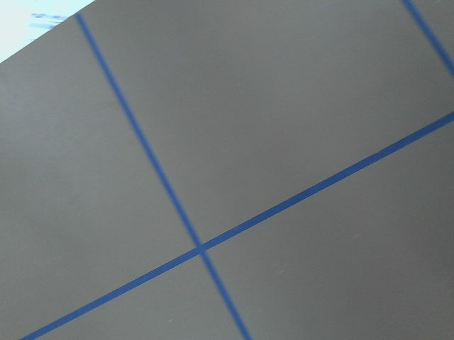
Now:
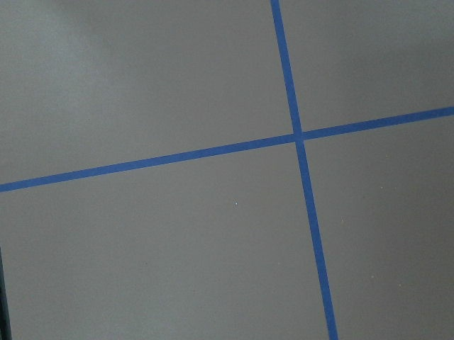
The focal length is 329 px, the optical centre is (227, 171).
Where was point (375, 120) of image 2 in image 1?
[257, 215]
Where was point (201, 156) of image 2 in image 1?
[128, 288]
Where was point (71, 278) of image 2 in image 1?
out of view
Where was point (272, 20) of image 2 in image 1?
[149, 157]
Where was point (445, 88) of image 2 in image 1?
[305, 171]
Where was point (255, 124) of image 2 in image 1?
[162, 248]
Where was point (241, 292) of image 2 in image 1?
out of view
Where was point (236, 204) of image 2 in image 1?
[169, 320]
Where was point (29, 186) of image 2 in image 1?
out of view
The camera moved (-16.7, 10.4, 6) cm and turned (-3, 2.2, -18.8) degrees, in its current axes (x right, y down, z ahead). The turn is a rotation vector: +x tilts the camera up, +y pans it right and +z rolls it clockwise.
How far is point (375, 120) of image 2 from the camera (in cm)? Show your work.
In image 1: (257, 215)
Lens distortion: small
With the camera's turn undone = (257, 215) rotated by (3, -2.2, 18.8) degrees = (232, 203)
Parallax in x = 232 - 375 = -143 px
Pixels from centre = 232 - 227 = 5 px
Depth = (focal length · move right - pixels from centre · move ahead) / parallax = (329 · (-16.7) - 5 · 6) / (-143) = (-5494.3 - 30) / (-143) = -5524.3 / (-143) = 38.6 cm
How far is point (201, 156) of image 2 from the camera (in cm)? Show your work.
In image 1: (128, 288)
Lens distortion: small
With the camera's turn undone = (128, 288) rotated by (3, -2.2, 18.8) degrees = (86, 231)
Parallax in x = 86 - 201 = -115 px
Pixels from centre = 86 - 227 = -141 px
Depth = (focal length · move right - pixels from centre · move ahead) / parallax = (329 · (-16.7) - (-141) · 6) / (-115) = (-5494.3 - (-846)) / (-115) = -4648.3 / (-115) = 40.4 cm
